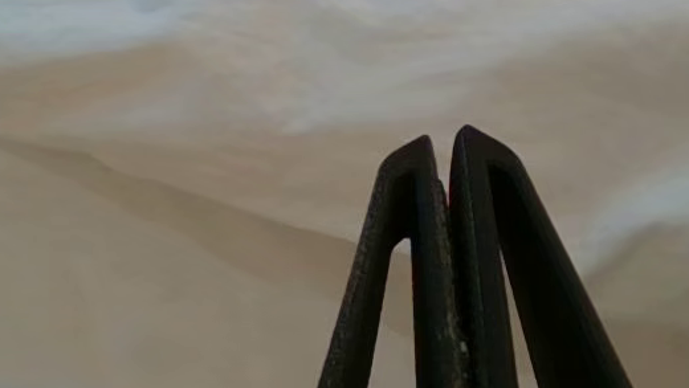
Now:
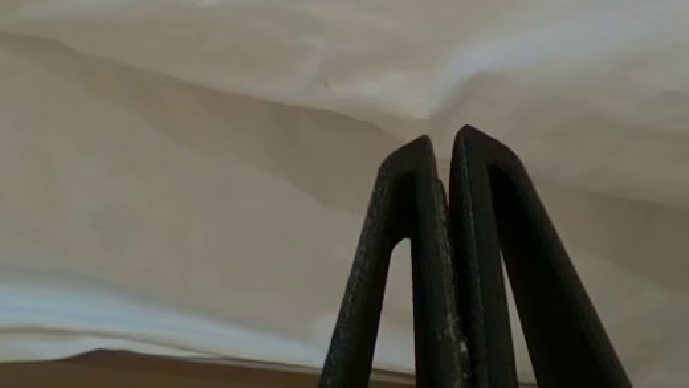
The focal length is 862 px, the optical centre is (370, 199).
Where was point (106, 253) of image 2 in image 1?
[146, 387]
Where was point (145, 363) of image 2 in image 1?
out of view
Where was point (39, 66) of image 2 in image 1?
[66, 182]
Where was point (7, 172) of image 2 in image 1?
[27, 298]
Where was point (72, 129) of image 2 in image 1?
[106, 252]
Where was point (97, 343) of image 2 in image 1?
out of view
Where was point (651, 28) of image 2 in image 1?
out of view
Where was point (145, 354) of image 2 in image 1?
out of view
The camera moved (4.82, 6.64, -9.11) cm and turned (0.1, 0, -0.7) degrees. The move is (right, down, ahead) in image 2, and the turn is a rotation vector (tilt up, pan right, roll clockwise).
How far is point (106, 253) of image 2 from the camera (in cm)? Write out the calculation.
Same point in image 1: (146, 387)
Lens distortion: small
Without the rotation = (146, 387) rotated by (-0.1, 0, 0.7) degrees = (144, 386)
Parallax in y = 386 - 253 = 133 px
Pixels from centre = 386 - 199 = 187 px
Depth = (focal length * move down - pixels from centre * move ahead) / parallax = (862 * 6.64 - 187 * (-9.11)) / 133 = (5723.68 - (-1703.57)) / 133 = 7427.25 / 133 = 55.8 cm
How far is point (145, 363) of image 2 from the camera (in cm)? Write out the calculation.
Same point in image 1: out of view, so can't triangulate
Depth by eye ≈ 58.2 cm
